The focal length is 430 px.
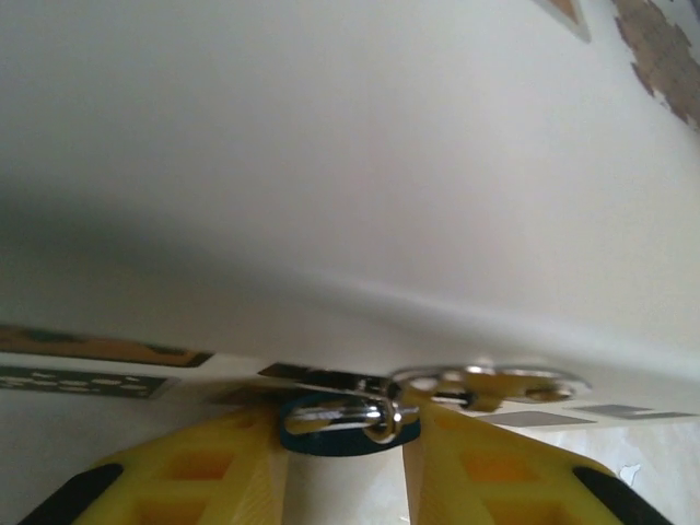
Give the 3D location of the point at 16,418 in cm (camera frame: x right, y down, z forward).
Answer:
(-6.0, 2.8, 7.8)

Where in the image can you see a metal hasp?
(481, 385)

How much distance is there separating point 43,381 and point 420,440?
0.067 meters

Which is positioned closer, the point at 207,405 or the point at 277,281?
the point at 277,281

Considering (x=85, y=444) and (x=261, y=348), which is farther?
(x=85, y=444)

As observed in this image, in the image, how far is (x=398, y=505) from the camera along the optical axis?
111 millimetres

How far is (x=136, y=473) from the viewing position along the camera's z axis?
6.2cm

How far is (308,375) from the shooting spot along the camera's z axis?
2.93 inches

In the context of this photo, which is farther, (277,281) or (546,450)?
(546,450)

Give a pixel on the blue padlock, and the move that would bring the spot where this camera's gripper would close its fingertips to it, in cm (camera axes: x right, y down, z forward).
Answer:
[350,440], offset (0.1, -0.1, -1.1)

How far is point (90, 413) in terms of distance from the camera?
0.084 meters

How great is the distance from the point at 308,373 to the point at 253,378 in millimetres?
10

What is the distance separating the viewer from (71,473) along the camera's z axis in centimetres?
8.0

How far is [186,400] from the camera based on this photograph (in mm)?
90

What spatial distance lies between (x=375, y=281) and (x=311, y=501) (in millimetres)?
76

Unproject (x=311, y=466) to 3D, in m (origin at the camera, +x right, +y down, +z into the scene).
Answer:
(-0.008, 0.048, 0.103)

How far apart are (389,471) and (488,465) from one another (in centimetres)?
4.8

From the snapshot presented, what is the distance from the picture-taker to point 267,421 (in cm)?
7.9

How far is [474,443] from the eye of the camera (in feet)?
0.236
